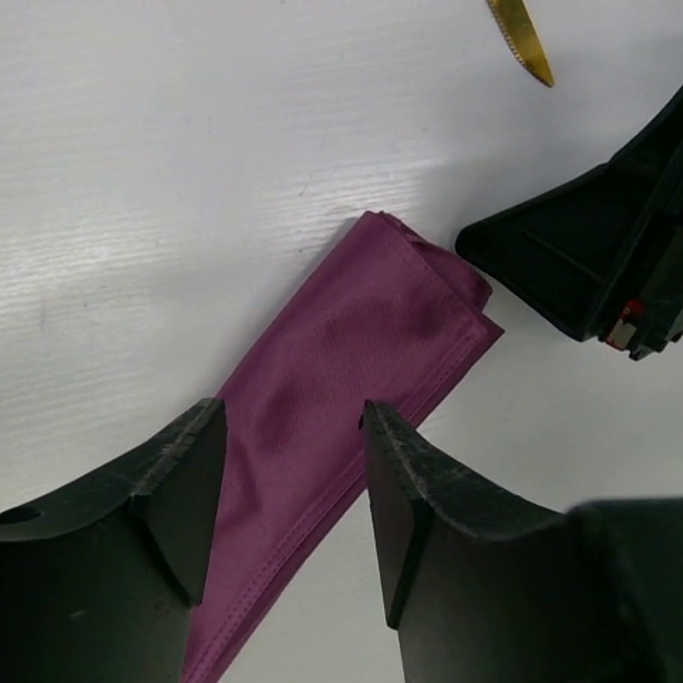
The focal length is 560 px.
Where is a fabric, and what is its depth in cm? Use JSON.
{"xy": [386, 323], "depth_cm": 25.0}
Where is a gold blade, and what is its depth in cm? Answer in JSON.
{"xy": [518, 29], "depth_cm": 26.9}
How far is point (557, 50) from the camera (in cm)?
27.6
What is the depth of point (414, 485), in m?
0.087
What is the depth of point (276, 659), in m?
0.278
